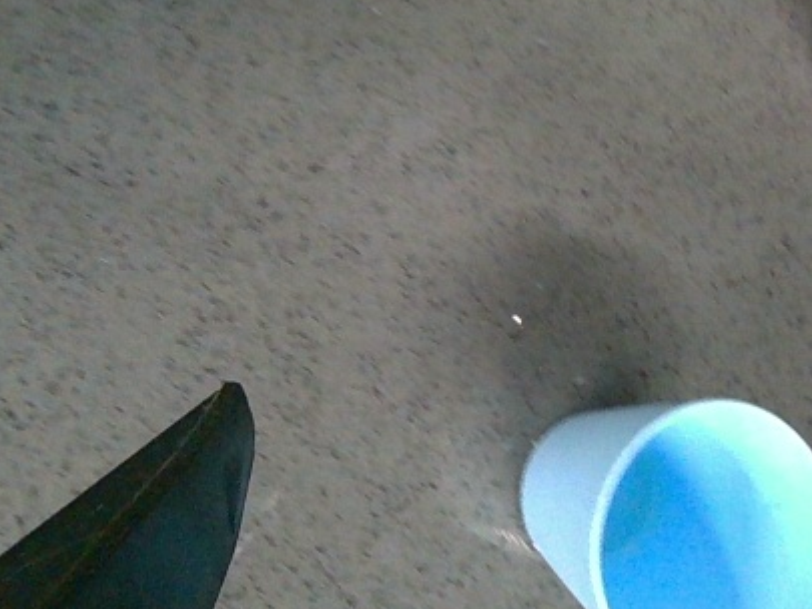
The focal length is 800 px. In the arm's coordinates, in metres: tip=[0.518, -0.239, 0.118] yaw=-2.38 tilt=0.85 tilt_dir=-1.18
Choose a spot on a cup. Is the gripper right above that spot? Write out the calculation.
Cup: pixel (682, 519)
Where the gripper would land: (303, 434)
Error right in the image: about 0.120 m
Error up in the image: about -0.025 m
Image right, in the arm's axes = (cos(yaw), sin(yaw)) = (cos(-2.38), sin(-2.38)) = (-0.724, -0.690)
Image up, in the arm's axes = (-sin(yaw), cos(yaw)) = (0.690, -0.724)
Move = error right * image right + error up * image up = 0.120 * (-0.724, -0.690) + (-0.025) * (0.690, -0.724) = (-0.104, -0.065) m
New position = tip + move = (0.518, -0.239) + (-0.104, -0.065) = (0.414, -0.304) m
Distance to move = sqrt((-0.104)^2 + (-0.065)^2) = 0.123 m
Lined up (within 0.02 m)? 0.123 >= 0.02, so no
